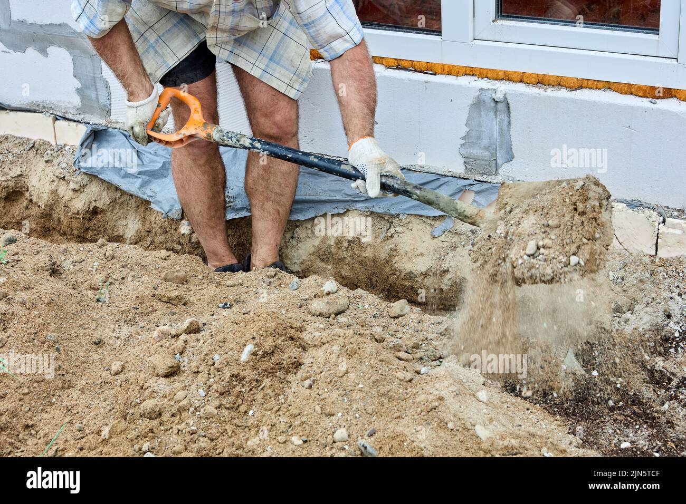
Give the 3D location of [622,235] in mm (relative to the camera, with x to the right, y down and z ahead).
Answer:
(1098, -63, 2660)

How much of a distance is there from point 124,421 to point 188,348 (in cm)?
34

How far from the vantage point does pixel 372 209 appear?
3.26 meters

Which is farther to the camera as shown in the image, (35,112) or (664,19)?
(35,112)

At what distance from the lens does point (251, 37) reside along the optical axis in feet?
9.43

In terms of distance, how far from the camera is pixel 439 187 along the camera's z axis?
10.2 feet

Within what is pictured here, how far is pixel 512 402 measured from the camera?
6.97 feet

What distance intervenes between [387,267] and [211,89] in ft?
3.77

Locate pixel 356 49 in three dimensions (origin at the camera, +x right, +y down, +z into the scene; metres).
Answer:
(0.05, -0.76, 2.53)

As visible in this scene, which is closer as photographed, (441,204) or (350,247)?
(441,204)

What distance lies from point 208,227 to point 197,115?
78cm

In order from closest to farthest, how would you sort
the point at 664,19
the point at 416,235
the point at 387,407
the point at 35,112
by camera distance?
the point at 387,407
the point at 664,19
the point at 416,235
the point at 35,112

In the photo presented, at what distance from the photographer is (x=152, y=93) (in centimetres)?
266

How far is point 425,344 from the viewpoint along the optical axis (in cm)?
245

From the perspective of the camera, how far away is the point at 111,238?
3760mm

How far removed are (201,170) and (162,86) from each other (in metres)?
0.41

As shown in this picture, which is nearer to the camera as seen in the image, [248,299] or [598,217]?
[598,217]

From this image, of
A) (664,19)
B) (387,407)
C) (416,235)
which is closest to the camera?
(387,407)

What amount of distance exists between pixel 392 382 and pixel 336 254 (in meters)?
1.31

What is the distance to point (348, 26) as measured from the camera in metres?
2.48

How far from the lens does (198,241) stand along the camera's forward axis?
357cm

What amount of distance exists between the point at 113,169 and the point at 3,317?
1.45 meters

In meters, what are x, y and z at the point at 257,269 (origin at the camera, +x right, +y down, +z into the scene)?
(-0.40, 0.08, 3.15)
